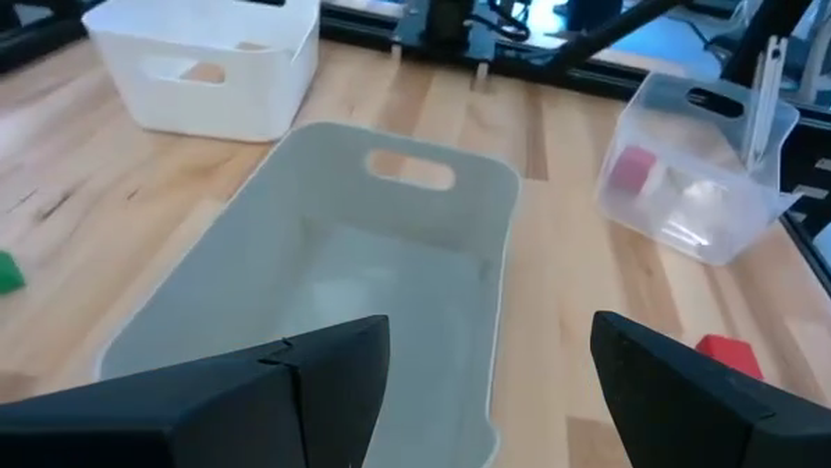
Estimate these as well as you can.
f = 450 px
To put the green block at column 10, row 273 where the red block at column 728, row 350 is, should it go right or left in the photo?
right
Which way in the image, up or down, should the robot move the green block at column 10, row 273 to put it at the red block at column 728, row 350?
down
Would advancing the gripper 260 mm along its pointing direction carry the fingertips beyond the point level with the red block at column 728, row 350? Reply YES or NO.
YES
